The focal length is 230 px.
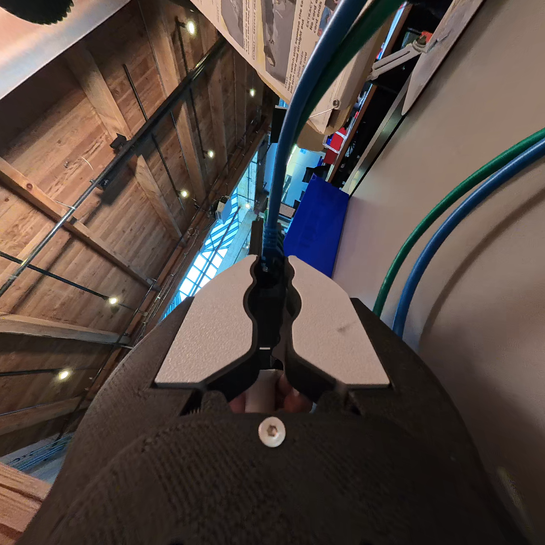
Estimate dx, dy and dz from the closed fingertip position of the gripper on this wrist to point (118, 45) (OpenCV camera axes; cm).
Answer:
(-176.7, -259.5, 247.9)

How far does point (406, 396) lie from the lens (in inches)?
2.39

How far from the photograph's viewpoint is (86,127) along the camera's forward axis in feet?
8.657

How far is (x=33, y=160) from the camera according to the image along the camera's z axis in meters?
2.280

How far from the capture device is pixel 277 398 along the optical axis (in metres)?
0.195

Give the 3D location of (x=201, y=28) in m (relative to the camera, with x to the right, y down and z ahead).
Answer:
(-1.150, -3.931, 3.685)

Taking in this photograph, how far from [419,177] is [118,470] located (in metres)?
0.280

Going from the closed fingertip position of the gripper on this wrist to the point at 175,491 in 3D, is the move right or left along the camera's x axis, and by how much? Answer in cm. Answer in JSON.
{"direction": "left", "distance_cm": 1.8}

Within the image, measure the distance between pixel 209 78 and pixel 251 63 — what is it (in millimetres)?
5286

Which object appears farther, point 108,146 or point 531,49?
point 108,146

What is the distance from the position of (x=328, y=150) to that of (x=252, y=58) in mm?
2093

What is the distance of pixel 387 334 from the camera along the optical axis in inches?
3.09

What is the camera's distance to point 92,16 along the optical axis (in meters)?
1.373

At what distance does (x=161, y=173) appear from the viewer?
4268 mm

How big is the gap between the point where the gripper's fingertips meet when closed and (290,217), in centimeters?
328.7

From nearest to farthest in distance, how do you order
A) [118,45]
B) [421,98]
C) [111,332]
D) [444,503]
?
[444,503], [421,98], [118,45], [111,332]

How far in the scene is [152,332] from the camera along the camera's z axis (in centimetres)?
7.8

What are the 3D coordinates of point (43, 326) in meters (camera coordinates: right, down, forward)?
(-2.801, 0.663, 2.791)

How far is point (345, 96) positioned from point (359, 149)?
5.961 feet

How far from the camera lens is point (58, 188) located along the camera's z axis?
2607 mm

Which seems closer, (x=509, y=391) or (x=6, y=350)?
(x=509, y=391)

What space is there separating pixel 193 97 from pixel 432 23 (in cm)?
426.5

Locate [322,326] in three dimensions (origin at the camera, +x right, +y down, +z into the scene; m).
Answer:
(0.018, 0.019, 0.081)

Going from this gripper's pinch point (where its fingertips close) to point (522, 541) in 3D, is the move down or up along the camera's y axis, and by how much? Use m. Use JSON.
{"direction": "down", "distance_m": 0.055}

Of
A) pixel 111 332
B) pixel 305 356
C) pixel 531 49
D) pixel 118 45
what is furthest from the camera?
pixel 111 332

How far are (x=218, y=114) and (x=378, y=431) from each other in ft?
20.039

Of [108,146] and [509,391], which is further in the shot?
[108,146]
